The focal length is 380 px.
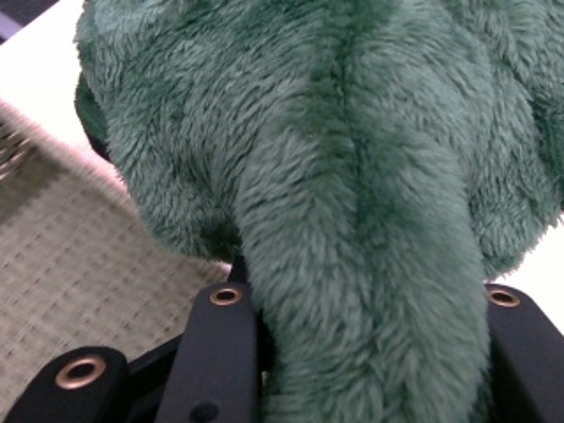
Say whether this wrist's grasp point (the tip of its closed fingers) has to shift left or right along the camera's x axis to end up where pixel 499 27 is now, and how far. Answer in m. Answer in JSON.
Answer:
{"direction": "right", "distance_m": 0.027}

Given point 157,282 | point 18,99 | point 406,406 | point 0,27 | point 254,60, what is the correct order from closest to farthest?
1. point 406,406
2. point 254,60
3. point 157,282
4. point 18,99
5. point 0,27

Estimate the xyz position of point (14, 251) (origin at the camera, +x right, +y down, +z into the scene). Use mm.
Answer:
(-199, 30, 298)

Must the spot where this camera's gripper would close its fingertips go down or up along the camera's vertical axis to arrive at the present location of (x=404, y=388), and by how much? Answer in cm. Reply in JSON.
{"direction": "down", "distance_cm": 2.0}

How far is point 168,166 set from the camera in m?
0.09

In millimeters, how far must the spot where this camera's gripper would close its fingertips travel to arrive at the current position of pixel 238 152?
46

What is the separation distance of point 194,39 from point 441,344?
7.7cm

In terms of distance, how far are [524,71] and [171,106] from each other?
0.246ft

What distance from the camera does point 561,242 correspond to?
10.94 inches

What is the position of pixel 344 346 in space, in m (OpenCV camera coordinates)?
(0.010, 0.023, 0.063)

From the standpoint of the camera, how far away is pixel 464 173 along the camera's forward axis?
0.07 meters

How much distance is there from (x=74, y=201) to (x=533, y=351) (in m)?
0.32

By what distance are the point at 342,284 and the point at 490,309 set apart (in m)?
0.03

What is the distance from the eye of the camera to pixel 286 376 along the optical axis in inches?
2.68

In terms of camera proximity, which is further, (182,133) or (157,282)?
(157,282)

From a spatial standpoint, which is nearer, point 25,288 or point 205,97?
point 205,97

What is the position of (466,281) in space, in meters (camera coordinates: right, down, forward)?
(0.032, 0.012, 0.064)

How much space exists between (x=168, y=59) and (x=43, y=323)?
10.34 inches

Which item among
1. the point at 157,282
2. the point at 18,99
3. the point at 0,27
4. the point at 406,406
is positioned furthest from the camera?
the point at 0,27

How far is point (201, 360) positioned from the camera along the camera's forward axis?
2.43 inches

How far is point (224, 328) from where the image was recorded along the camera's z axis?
7.0cm

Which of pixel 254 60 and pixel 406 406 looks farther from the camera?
pixel 254 60

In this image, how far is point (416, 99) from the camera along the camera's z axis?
7.0 centimetres

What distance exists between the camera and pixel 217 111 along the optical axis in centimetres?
8.2

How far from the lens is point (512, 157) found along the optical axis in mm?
79

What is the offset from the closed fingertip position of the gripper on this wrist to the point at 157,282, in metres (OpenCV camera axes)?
(-0.106, 0.044, 0.168)

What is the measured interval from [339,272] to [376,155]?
0.072ft
